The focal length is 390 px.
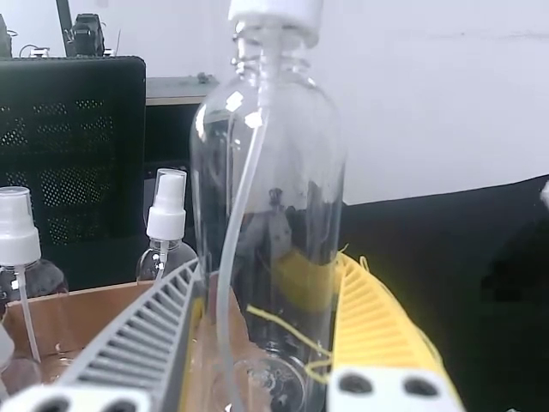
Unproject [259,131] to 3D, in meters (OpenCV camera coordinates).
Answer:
(-0.001, -0.017, 0.095)

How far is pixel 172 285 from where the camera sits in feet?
0.35

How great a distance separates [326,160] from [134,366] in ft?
0.21

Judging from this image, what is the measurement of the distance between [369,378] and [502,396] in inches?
11.19

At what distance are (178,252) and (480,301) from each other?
31.9 centimetres

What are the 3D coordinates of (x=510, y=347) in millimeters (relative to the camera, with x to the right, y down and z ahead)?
(212, 124, 335)

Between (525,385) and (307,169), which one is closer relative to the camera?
(307,169)

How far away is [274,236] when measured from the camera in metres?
0.10

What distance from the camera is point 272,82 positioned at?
9.6 centimetres

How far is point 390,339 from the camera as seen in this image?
89mm

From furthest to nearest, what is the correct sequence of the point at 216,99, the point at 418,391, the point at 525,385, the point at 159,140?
the point at 159,140 > the point at 525,385 > the point at 216,99 > the point at 418,391

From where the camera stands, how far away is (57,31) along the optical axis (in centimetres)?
153.5

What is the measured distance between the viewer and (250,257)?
10.3cm

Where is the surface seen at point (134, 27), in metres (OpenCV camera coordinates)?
(-0.516, -0.695, 1.557)

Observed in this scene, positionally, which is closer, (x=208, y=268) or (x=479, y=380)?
(x=208, y=268)

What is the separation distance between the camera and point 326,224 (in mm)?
104

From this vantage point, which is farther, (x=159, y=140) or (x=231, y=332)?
(x=159, y=140)

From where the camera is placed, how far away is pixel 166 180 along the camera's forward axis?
0.744 feet

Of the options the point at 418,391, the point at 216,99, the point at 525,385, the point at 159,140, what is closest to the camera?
the point at 418,391

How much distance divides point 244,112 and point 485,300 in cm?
39.6

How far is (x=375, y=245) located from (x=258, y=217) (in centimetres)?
39.4

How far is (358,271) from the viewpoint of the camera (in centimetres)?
11.3
